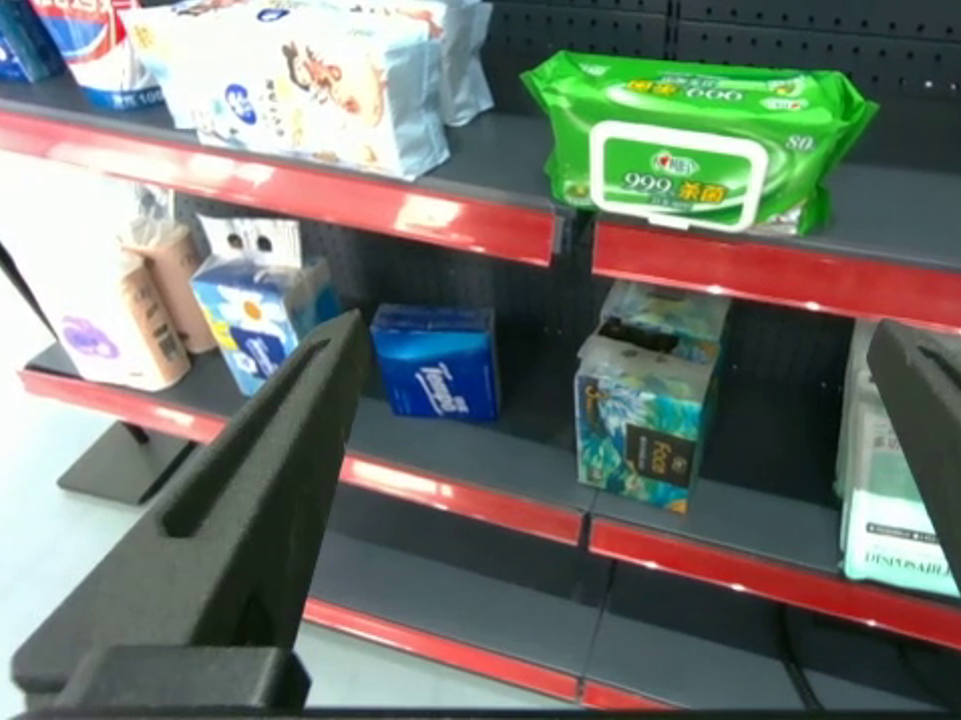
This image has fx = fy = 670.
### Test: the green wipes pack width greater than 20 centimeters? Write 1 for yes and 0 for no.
0

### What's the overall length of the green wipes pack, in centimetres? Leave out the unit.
18.5

